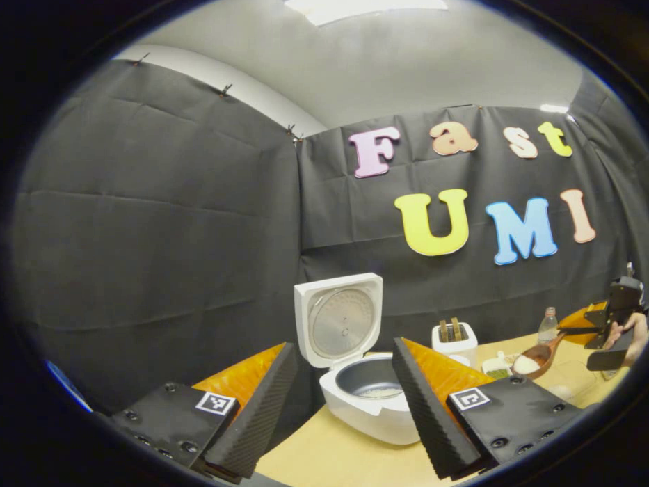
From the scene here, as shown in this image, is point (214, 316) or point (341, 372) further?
point (214, 316)

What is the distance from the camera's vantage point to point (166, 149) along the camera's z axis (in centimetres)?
59.6

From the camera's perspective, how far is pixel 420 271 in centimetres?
90.6

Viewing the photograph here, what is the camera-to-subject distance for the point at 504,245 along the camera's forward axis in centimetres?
73.2

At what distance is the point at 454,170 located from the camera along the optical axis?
2.947 feet

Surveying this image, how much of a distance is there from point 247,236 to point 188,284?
1.200 ft

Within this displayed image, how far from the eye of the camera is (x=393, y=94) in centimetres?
214.8

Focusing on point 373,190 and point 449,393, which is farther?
point 373,190

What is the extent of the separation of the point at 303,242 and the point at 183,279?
0.70 m

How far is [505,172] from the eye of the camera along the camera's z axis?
0.76 meters

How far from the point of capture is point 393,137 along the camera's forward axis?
1.08 metres

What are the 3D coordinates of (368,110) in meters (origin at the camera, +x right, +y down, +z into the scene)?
(0.579, -2.124, 2.559)

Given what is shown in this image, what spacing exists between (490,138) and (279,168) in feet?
3.99

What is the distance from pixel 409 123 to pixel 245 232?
1.13 meters

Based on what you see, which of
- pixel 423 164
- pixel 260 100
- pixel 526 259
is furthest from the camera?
pixel 260 100

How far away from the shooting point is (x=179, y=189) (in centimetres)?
65.8

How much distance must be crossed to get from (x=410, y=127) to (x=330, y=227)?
81.8 cm

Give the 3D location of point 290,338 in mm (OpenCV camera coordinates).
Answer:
(-175, 532, 998)

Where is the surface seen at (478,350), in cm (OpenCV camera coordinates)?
(58.5, 47.1, 60.8)

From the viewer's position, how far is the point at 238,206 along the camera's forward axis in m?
0.91

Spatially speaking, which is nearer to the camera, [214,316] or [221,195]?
[214,316]

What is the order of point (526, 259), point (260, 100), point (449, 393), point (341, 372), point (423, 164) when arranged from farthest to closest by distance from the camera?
point (260, 100), point (423, 164), point (526, 259), point (341, 372), point (449, 393)

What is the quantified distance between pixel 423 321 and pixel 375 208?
653mm
